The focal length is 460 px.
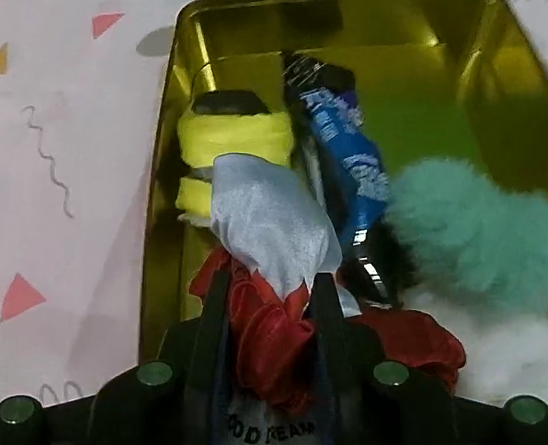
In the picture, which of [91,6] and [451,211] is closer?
[451,211]

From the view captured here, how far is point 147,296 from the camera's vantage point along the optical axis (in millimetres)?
152

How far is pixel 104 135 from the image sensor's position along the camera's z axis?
0.775ft

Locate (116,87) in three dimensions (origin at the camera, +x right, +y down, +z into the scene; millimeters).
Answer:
(-93, -78, 250)

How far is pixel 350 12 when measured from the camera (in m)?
0.22

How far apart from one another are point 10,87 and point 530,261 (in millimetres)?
307

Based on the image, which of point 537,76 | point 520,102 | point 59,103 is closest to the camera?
point 537,76

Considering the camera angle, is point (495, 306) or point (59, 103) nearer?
point (495, 306)

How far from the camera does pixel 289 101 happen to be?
21.0 cm

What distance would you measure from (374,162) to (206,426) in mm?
137

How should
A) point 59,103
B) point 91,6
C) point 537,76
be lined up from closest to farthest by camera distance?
point 537,76 → point 59,103 → point 91,6

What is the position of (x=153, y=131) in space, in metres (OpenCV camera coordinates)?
(-0.064, -0.047, 0.234)

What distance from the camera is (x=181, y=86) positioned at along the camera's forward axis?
0.20 m

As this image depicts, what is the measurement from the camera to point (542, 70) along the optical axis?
17.6 cm

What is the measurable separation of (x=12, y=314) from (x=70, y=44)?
18.4 cm

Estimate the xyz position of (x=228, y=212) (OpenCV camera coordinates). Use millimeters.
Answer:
(-14, -3, 137)

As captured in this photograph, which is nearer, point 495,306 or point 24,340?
point 495,306

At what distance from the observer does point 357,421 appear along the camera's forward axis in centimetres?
7.4

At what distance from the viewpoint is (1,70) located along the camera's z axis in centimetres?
27.1

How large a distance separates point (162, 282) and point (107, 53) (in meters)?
0.17

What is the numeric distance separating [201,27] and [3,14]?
0.21 meters

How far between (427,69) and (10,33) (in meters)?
0.30

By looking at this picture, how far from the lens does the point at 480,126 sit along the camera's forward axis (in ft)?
0.73
